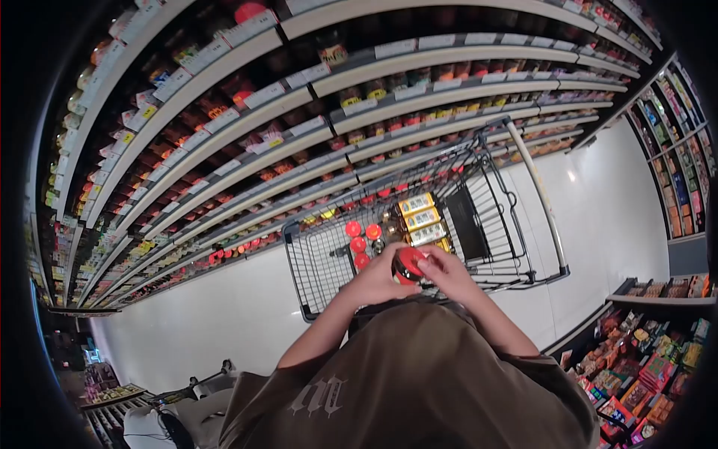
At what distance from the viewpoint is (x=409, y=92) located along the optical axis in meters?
0.563

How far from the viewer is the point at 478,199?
2.328ft

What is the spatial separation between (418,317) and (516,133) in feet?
1.910

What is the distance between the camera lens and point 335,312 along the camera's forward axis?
1.272ft

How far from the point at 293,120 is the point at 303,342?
1.793 ft

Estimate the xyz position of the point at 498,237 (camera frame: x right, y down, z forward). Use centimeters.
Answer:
(38.5, 3.2, 64.5)

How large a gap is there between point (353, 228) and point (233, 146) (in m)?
0.563

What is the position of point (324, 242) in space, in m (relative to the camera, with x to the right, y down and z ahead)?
(-0.227, 0.068, 1.028)

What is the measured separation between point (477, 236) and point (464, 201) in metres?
0.135

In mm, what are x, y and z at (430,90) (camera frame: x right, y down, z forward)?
(163, -398, 572)

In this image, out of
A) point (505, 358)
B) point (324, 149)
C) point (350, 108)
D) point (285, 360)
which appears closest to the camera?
point (505, 358)

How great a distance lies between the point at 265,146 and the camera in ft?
1.920

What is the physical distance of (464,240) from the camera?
0.830m

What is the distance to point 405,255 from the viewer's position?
16.69 inches

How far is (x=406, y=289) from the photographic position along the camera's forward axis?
41.0cm

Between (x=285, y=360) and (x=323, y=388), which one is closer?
(x=323, y=388)

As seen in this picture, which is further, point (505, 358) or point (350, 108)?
point (350, 108)

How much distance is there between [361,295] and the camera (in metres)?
0.400

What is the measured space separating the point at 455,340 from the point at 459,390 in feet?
0.366

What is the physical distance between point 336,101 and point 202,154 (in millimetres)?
401

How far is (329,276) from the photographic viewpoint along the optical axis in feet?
3.306

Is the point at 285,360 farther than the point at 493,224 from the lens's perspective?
No

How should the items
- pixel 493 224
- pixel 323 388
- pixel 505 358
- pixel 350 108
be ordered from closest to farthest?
pixel 323 388, pixel 505 358, pixel 350 108, pixel 493 224
